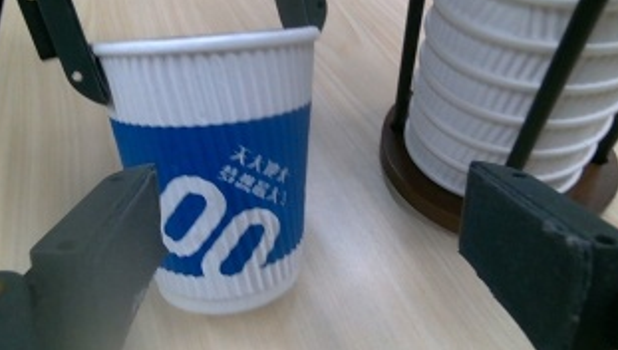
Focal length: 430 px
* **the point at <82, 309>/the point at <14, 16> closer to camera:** The point at <82, 309>.
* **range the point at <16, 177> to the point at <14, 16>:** 21.1 cm.
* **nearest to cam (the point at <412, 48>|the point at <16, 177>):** The point at <412, 48>.
